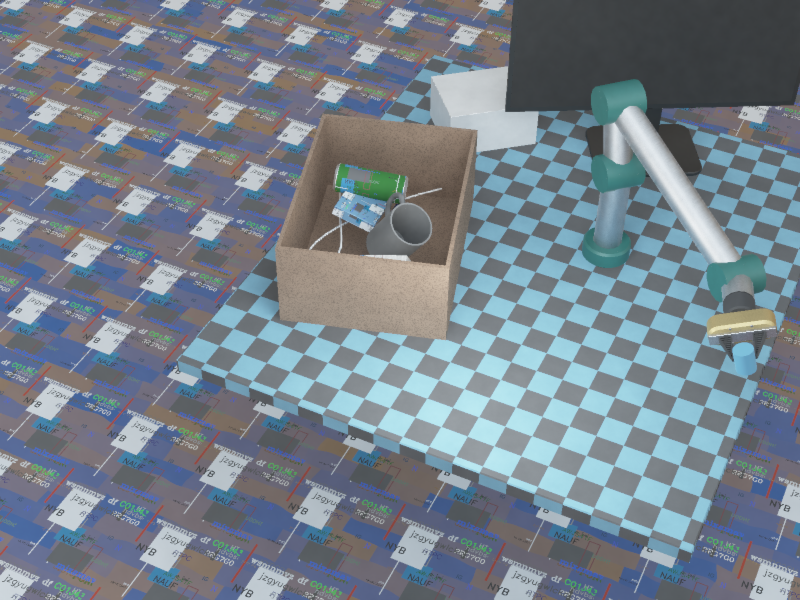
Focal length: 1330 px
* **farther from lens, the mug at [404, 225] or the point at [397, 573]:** the point at [397, 573]
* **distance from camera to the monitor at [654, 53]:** 2.60 m
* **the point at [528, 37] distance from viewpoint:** 2.56 m
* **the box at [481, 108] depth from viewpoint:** 2.70 m
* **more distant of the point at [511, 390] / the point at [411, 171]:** the point at [411, 171]
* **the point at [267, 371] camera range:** 2.30 m
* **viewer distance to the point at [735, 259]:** 2.25 m
